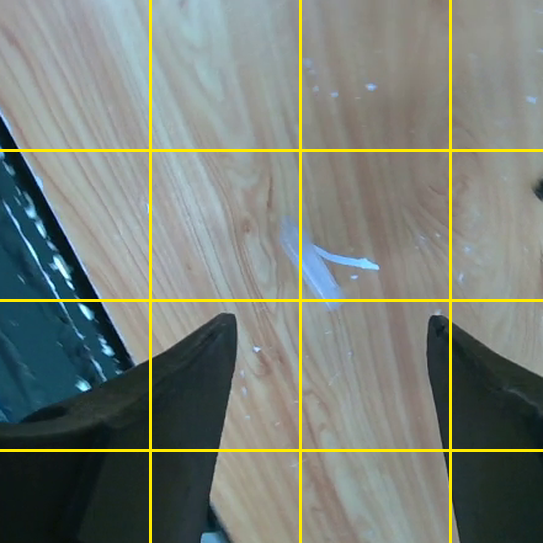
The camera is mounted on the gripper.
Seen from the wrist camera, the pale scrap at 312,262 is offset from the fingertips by 0.4 cm to the left.
